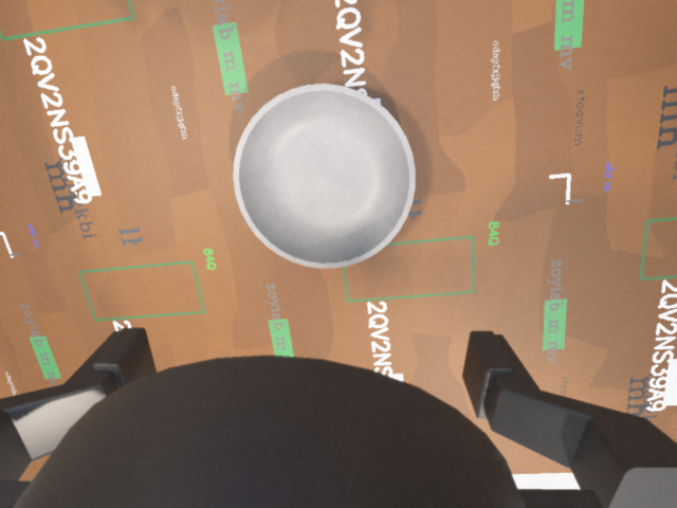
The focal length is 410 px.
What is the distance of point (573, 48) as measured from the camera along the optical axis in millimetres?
200

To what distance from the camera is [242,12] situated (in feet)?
0.68

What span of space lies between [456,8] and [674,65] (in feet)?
0.36

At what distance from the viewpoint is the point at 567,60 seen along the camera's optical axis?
202mm

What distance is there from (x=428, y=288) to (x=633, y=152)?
12.7cm

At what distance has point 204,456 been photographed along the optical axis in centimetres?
4.3

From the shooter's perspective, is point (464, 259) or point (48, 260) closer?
point (464, 259)

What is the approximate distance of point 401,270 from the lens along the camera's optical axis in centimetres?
24.3

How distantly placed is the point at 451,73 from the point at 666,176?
0.13 metres

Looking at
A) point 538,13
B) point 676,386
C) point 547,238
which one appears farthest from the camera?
point 676,386

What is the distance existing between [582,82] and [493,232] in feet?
0.28

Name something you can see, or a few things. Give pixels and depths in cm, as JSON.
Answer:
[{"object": "bowl", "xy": [324, 176], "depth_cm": 22.5}]

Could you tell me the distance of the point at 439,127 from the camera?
0.22 metres

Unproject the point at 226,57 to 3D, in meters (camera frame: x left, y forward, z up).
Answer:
(0.058, 0.214, 0.102)

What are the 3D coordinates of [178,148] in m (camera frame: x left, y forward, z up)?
(0.090, 0.231, 0.059)

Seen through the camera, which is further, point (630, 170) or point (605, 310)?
point (605, 310)

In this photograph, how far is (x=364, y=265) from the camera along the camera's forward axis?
0.24 m

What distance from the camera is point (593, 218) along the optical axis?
0.737ft
